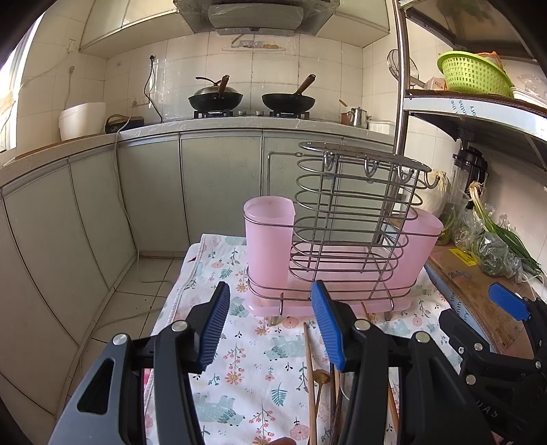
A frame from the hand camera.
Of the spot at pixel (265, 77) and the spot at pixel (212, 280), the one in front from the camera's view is the spot at pixel (212, 280).
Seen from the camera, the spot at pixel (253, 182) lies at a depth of 1001 millimeters.
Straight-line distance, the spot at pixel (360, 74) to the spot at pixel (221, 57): 1053 millimeters.
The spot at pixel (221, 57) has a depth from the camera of 1078 millimeters.
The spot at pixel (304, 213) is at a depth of 1116 millimeters.
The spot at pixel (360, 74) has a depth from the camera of 1186 millimeters.
